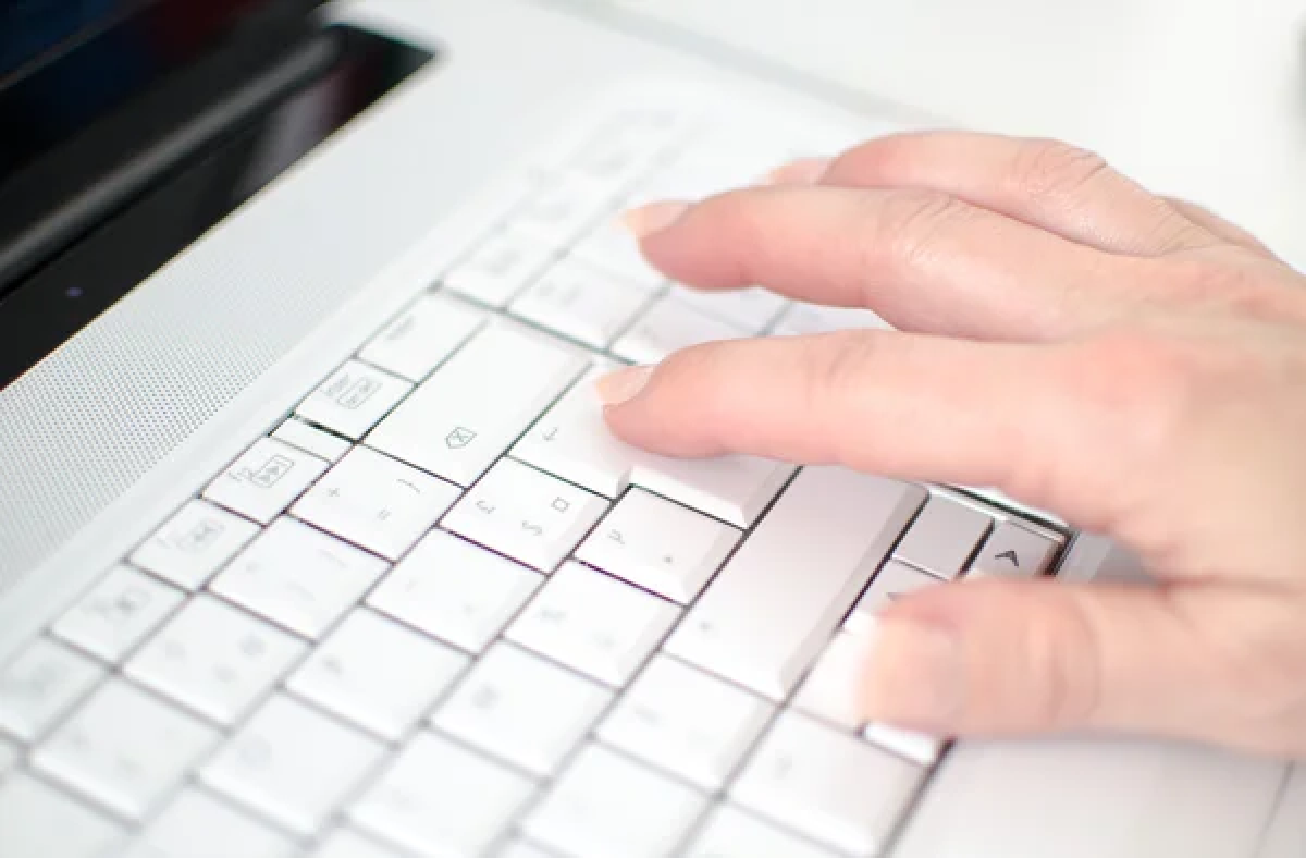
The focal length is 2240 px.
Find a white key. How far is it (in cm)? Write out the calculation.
Position in the image: (627, 464)
Edges: (530, 432), (771, 497)
Span in pixels = sqrt((771 - 530)**2 + (497 - 432)**2) = 250 px
Real span ~ 3.3 cm
Distance = focal length * real span / span in pixels = 2240 * 3.3 / 250 = 29.6 cm
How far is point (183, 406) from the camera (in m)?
0.302
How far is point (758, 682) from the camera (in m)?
0.272
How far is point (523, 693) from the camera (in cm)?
26.9
